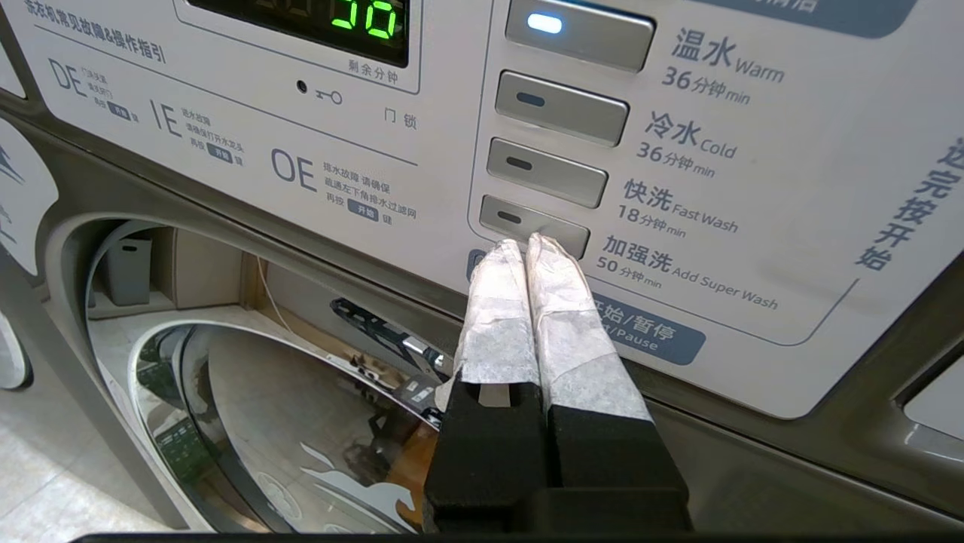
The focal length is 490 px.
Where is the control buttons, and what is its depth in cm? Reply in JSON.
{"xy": [535, 227], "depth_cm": 12.6}
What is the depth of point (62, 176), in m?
0.234
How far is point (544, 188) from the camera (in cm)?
11.9
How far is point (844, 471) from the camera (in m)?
0.139
